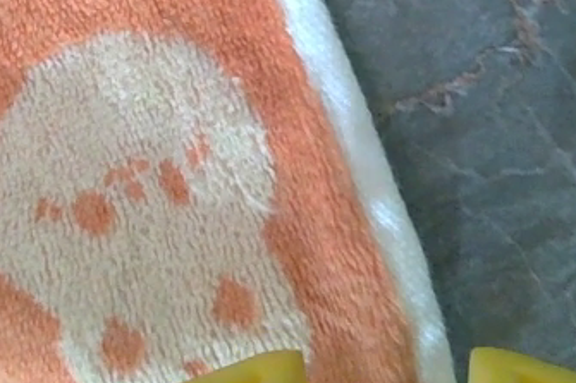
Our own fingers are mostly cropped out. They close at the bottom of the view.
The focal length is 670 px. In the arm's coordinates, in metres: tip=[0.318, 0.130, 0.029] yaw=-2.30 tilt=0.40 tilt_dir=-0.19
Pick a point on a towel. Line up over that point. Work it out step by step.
Towel: at (112, 186)
Going straight down, the gripper lands at: (396, 361)
Offset right in the image ≈ -0.045 m
Offset up in the image ≈ 0.024 m
Image right, in the arm's axes = (cos(yaw), sin(yaw)) = (cos(-2.30), sin(-2.30)) = (-0.666, -0.746)
Image up, in the arm's axes = (-sin(yaw), cos(yaw)) = (0.746, -0.666)
Move = offset right * image right + offset up * image up = -0.045 * (-0.666, -0.746) + 0.024 * (0.746, -0.666) = (0.048, 0.018) m
Goal = tip + move = (0.318, 0.130) + (0.048, 0.018) = (0.366, 0.148) m
Distance to move = sqrt(0.048^2 + 0.018^2) = 0.051 m
Lined up before the move (within 0.02 m)? 0.051 >= 0.02, so no
